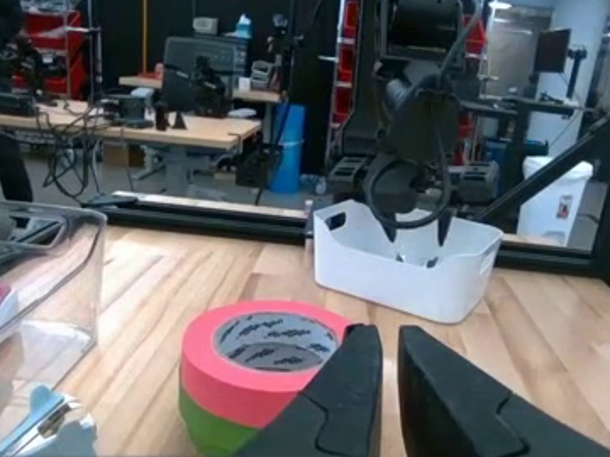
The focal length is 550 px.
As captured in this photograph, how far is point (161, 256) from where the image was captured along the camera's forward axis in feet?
2.26

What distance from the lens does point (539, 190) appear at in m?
0.73

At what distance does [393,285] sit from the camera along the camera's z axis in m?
0.58

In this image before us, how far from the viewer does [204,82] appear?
2.76 m

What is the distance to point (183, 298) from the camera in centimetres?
57.6

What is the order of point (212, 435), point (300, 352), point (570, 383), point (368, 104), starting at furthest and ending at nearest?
point (368, 104), point (570, 383), point (300, 352), point (212, 435)

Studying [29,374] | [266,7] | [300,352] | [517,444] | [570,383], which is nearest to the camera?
[517,444]

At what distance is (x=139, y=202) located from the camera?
84.7 cm

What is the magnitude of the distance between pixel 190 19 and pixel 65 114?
341.6 centimetres

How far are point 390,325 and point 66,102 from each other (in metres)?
2.55

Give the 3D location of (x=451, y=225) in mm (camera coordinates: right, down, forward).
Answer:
(179, -3, 658)

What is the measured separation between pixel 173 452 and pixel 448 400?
0.32 meters

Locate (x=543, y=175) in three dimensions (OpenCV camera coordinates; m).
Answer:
(0.321, -0.072, 0.721)

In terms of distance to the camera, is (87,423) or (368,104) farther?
(368,104)

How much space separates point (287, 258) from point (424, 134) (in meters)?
0.30

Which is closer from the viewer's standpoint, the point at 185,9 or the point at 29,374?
the point at 29,374

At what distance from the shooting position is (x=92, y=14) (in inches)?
210.46

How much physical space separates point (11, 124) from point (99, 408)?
2079 mm

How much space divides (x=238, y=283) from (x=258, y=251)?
111mm

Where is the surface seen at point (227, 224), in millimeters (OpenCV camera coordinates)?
(-108, -5, 793)

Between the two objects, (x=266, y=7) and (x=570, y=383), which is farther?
(x=266, y=7)

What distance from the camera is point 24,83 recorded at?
8.849 ft

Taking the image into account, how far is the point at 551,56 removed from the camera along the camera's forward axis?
4.15 metres
